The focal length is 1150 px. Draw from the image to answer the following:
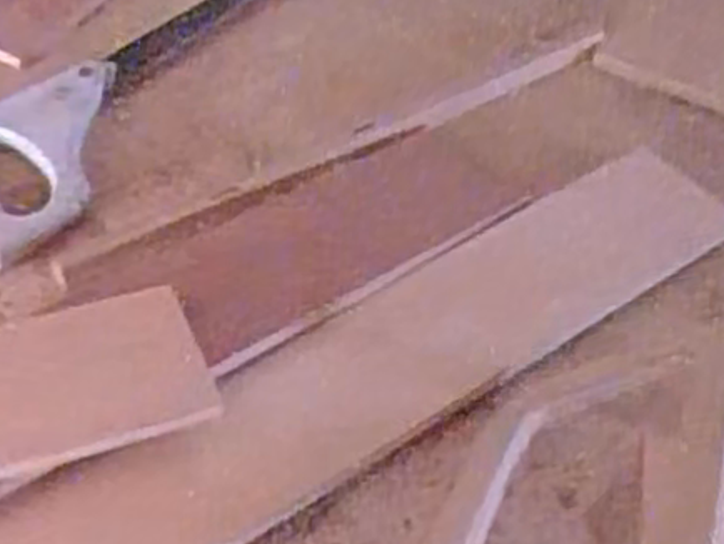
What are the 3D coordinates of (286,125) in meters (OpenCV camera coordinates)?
(-0.047, -0.089, 0.712)

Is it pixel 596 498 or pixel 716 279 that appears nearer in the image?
pixel 596 498

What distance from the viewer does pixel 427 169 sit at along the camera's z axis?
2.256 ft

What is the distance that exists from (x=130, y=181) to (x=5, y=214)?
7.6 cm

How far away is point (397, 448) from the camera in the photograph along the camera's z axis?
592 mm

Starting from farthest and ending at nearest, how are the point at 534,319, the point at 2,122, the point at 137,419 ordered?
the point at 2,122 > the point at 534,319 > the point at 137,419

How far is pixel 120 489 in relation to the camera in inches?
21.86

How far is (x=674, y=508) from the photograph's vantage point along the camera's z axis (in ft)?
1.933

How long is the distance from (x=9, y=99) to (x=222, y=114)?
0.129m

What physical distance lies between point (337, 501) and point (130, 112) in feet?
0.963

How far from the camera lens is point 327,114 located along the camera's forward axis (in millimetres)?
729

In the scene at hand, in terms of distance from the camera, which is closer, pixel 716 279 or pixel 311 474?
pixel 311 474

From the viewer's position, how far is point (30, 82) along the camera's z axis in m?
0.722

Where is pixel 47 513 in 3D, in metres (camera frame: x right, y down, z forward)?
(-0.151, 0.115, 0.548)

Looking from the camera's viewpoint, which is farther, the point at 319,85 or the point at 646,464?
the point at 319,85

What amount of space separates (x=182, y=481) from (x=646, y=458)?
9.49 inches

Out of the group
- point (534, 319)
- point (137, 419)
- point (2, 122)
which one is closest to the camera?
point (137, 419)

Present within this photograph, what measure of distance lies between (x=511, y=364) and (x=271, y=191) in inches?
7.00

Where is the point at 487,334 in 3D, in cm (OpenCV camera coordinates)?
(6.9, 3.4, 63.2)

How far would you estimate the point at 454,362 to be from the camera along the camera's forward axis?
2.038 ft

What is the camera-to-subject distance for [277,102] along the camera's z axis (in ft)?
2.388

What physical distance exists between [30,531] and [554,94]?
16.37 inches

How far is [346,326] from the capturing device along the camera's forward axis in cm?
62.9
